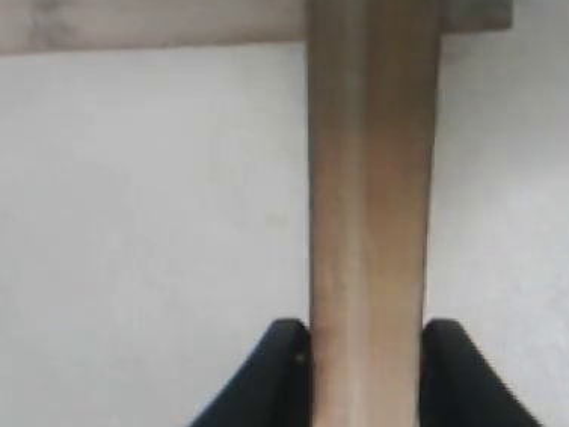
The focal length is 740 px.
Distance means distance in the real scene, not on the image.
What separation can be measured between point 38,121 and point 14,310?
2.62 inches

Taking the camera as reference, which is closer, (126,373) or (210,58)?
(210,58)

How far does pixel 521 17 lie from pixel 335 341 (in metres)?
0.071

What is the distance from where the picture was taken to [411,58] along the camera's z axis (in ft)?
0.291

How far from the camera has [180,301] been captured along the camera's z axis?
20.3cm

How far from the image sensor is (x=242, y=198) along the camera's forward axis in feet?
0.586

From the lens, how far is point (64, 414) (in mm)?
245

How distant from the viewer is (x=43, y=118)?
0.189 meters

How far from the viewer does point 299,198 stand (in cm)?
17.3

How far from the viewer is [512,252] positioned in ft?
0.521

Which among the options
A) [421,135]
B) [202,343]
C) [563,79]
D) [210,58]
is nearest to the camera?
[421,135]

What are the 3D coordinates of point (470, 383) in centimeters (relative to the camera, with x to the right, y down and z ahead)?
(2.3, 2.1, 9.3)

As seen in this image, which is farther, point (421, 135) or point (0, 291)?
point (0, 291)

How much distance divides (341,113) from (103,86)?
9.8 cm

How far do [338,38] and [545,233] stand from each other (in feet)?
0.275

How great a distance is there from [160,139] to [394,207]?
0.094m

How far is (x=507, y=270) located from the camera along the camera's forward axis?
161mm

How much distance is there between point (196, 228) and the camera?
18.9 centimetres

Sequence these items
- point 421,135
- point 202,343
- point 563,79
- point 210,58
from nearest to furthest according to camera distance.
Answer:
point 421,135 → point 563,79 → point 210,58 → point 202,343

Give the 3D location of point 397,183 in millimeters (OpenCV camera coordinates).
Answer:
(15, -4, 96)

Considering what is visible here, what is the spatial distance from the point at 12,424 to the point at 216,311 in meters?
0.100

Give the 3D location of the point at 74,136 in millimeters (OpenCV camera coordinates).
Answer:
(-51, -19, 188)

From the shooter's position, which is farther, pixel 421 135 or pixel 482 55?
pixel 482 55
